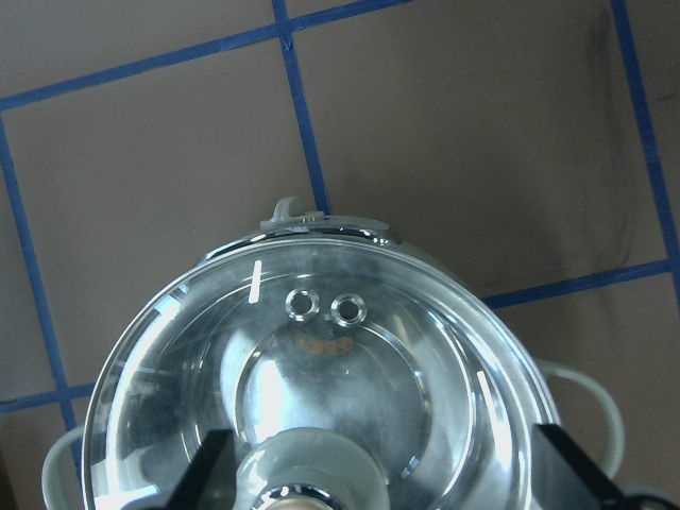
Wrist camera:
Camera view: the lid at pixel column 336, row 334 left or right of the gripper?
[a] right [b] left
b

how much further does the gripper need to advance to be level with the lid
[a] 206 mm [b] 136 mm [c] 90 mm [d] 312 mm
b

